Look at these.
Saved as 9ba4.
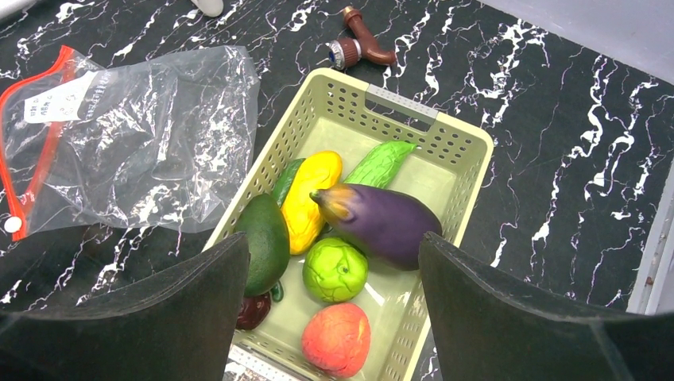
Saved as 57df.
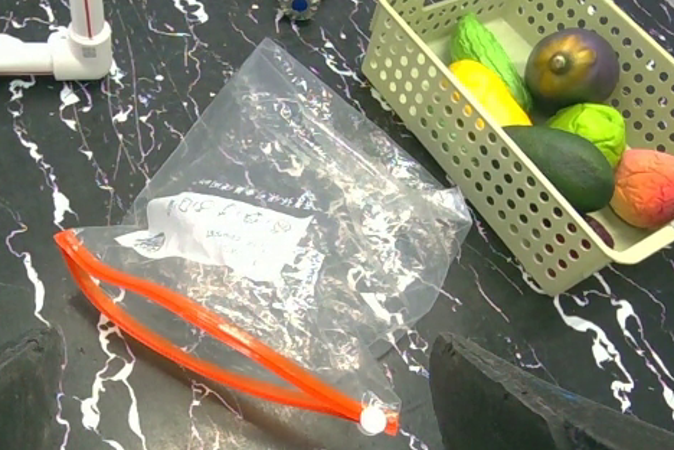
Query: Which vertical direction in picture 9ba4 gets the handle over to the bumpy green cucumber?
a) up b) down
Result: b
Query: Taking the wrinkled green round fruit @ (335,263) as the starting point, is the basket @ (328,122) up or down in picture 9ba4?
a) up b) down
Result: a
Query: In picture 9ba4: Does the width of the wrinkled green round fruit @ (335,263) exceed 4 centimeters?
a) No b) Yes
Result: b
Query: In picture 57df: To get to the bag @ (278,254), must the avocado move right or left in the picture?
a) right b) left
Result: b
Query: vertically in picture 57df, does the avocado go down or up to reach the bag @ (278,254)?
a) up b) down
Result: b
